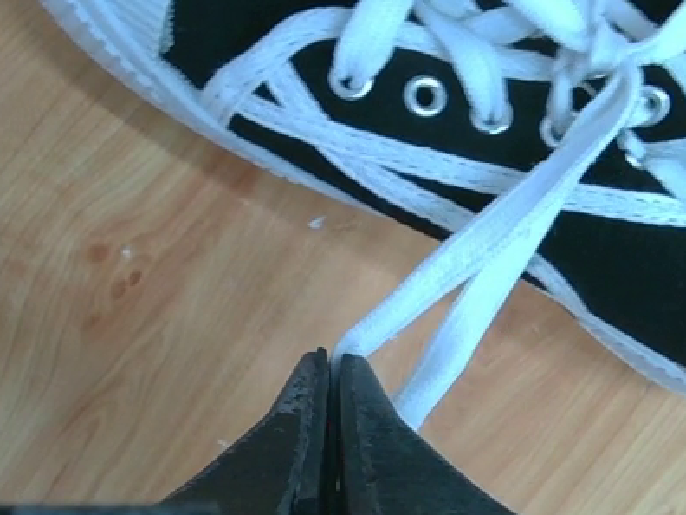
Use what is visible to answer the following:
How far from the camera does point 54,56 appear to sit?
187 millimetres

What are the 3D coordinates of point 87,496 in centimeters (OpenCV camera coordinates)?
(-7.1, 6.6, 20.5)

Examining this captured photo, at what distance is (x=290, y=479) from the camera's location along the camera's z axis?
0.09 metres

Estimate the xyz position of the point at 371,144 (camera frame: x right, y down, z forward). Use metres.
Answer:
(0.006, -0.023, 0.155)

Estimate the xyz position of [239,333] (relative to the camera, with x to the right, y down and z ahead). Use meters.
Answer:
(-0.029, 0.021, 0.208)

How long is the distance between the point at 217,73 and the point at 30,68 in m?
0.06

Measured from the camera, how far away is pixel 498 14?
0.16m

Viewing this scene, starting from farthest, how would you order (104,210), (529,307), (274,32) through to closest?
(529,307) > (104,210) > (274,32)

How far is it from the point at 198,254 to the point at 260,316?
0.02 m

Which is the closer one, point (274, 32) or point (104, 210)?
point (274, 32)

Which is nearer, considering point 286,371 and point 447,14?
point 447,14

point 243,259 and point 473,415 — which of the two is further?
point 473,415

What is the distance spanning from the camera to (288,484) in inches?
3.28

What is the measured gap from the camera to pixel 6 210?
0.19 meters

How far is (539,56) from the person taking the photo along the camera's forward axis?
0.15m

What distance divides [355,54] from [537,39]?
3.8 cm

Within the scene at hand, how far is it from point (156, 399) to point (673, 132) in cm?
14.5

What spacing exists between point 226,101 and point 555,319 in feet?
0.41

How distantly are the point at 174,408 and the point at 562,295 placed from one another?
108 millimetres

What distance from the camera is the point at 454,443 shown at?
22.7cm

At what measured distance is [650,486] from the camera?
0.806 feet

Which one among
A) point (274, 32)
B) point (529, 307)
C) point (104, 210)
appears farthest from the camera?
point (529, 307)

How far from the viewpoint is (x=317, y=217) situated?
0.21 meters
